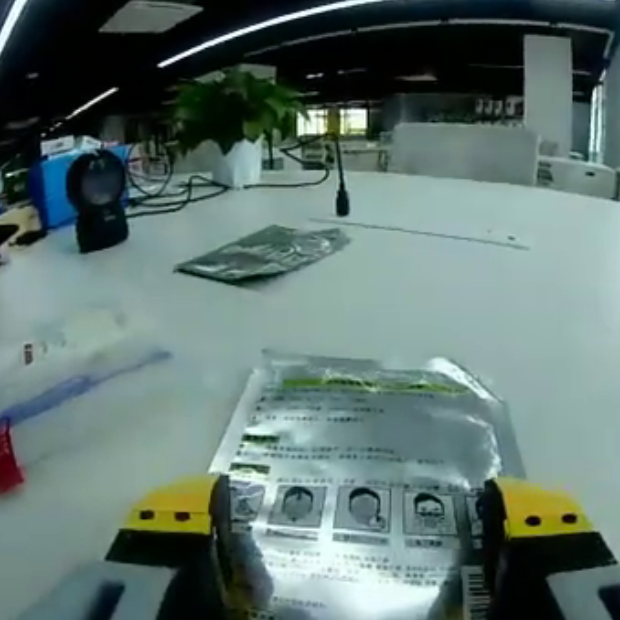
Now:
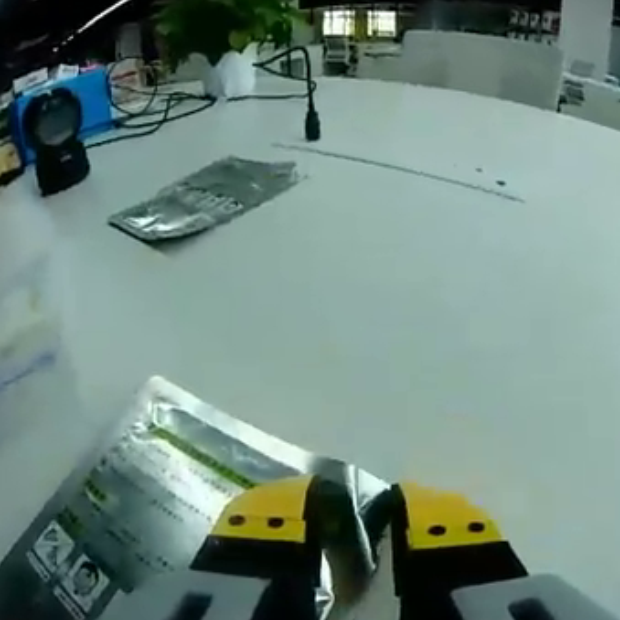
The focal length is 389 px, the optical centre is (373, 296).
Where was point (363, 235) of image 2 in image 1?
[421, 273]
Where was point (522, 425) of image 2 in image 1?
[586, 367]
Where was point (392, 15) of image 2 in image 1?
[363, 112]
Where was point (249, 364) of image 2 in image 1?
[373, 351]
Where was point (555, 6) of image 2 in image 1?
[517, 90]
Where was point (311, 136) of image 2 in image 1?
[342, 212]
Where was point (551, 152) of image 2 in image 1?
[542, 216]
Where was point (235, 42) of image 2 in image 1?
[248, 132]
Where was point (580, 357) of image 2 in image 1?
[609, 331]
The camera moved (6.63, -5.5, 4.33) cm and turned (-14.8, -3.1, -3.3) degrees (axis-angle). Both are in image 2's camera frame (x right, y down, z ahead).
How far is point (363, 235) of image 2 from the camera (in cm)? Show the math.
In image 1: (421, 273)
Lens distortion: small
Without the rotation = (421, 273) rotated by (14.8, 3.1, 3.3) degrees = (450, 171)
Shift in x = 450 − 363 = 87 px
Pixels from centre = 450 − 373 = 77 px
Depth = (focal length × move right − pixels from centre × move ahead) ÷ shift = (389 × 6.63 − 77 × 4.33) ÷ 87 = (2579.07 − 333.41) ÷ 87 = 2245.66 ÷ 87 = 25.8 cm
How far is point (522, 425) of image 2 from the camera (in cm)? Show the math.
In image 1: (586, 367)
Lens distortion: too large to triangulate
Depth by eye ≈ 14.4 cm
